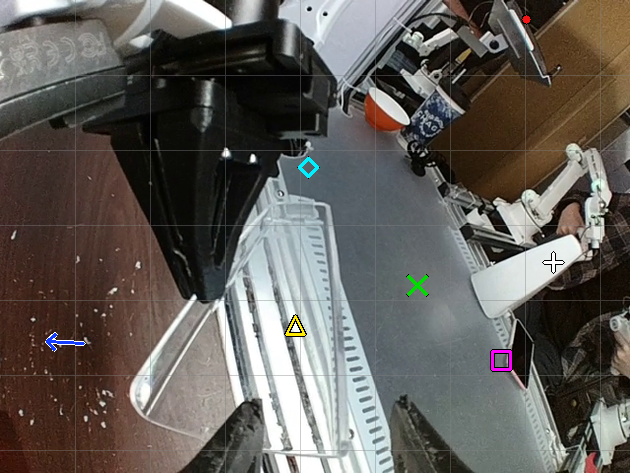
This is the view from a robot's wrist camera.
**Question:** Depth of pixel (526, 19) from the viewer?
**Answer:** ~39.9 cm

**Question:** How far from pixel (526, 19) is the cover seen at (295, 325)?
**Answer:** ~59.7 cm

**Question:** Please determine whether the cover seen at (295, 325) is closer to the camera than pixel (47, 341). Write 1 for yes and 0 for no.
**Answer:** 0

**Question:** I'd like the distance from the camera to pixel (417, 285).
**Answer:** ~45.6 cm

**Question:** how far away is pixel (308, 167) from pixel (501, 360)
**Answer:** ~44.6 cm

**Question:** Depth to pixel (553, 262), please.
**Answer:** ~45.8 cm

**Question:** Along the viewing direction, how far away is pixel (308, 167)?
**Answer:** ~46.1 cm

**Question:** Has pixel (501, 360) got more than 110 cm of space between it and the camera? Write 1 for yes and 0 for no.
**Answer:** 0

